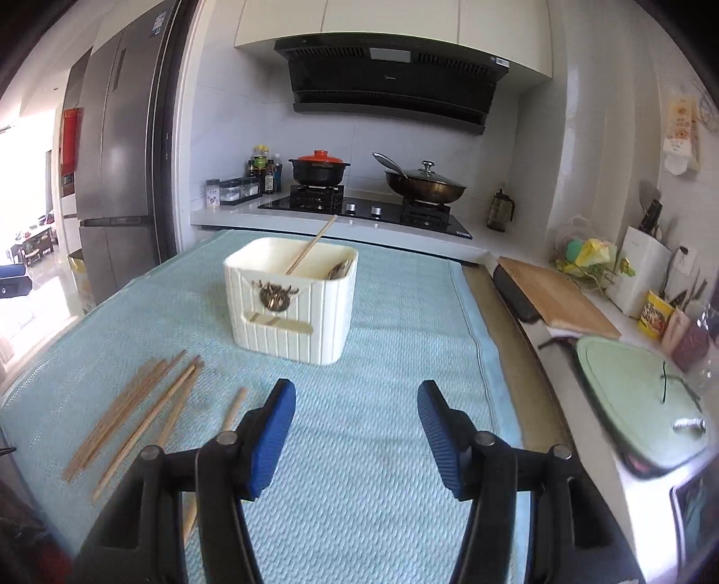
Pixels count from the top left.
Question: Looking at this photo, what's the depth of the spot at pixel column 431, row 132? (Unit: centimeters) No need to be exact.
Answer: 106

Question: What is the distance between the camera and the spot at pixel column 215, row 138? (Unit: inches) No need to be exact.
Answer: 33

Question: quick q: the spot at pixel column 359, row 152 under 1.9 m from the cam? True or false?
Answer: True

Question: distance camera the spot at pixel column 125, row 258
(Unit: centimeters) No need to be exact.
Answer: 93

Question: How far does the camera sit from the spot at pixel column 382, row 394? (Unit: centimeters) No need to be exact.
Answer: 33

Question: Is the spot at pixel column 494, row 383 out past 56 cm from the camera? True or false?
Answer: False

